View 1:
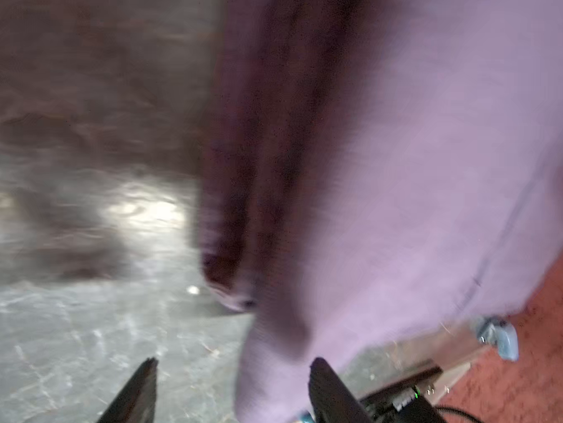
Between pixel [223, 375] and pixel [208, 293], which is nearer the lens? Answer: pixel [208, 293]
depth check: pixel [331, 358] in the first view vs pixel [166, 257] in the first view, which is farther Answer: pixel [331, 358] in the first view
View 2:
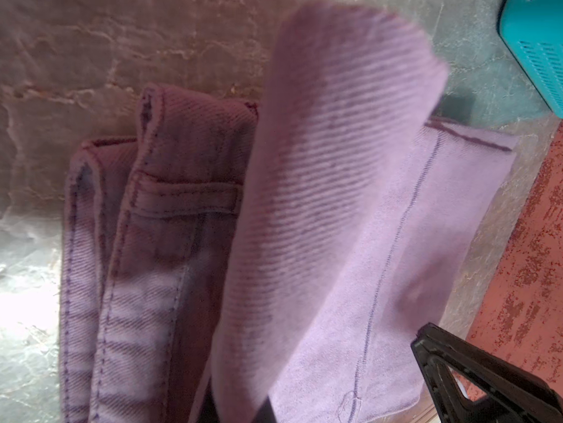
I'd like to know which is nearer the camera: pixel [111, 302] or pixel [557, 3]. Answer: pixel [111, 302]
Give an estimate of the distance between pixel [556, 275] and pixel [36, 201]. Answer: approximately 28.6 inches
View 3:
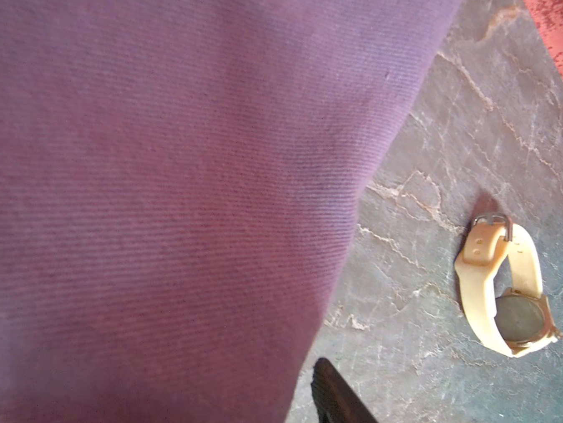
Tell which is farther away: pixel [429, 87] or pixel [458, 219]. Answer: pixel [458, 219]
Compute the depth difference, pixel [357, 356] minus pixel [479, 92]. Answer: approximately -1.4 inches
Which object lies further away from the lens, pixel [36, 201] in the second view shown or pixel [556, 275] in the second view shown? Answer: pixel [556, 275] in the second view shown
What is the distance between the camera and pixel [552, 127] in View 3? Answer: approximately 9.1 inches
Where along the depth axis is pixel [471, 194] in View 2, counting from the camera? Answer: approximately 10.3 inches
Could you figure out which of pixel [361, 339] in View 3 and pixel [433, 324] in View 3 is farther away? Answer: pixel [433, 324] in View 3
